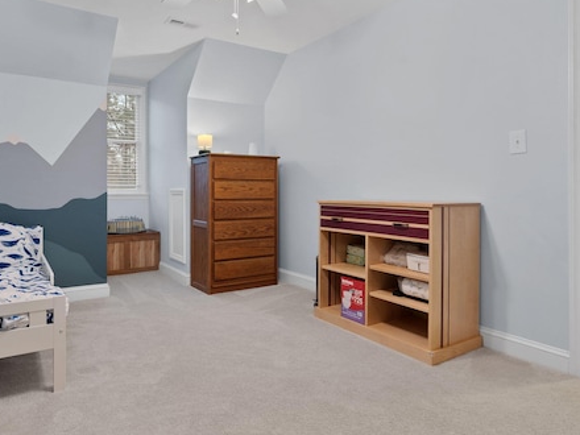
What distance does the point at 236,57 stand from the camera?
4.05 m

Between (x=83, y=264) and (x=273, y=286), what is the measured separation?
71.3 inches

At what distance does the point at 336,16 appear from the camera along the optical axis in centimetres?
337

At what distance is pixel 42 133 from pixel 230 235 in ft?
6.10

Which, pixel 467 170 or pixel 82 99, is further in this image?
pixel 82 99

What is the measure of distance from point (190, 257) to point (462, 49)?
2927 millimetres

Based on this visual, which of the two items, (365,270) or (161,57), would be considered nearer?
(365,270)

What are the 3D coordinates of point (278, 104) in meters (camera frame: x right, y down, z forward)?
(-0.13, -1.18, 4.38)

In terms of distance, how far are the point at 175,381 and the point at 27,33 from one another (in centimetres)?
285

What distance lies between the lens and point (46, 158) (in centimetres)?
338

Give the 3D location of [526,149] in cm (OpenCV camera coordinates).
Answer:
(129, -37, 247)

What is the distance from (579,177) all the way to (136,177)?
4523mm

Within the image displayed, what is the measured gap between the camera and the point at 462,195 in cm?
278

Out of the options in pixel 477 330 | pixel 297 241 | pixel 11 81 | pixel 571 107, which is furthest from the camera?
pixel 297 241

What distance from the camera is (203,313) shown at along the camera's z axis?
322 centimetres

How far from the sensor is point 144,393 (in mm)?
1892

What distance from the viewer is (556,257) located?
7.79ft

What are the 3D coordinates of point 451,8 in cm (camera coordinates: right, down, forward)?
(102, -134, 281)

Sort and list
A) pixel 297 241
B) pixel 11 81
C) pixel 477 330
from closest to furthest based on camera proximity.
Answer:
1. pixel 477 330
2. pixel 11 81
3. pixel 297 241

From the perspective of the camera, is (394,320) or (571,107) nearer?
(571,107)

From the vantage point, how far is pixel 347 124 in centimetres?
359

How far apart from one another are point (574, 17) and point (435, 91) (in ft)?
2.64

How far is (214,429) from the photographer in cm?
163
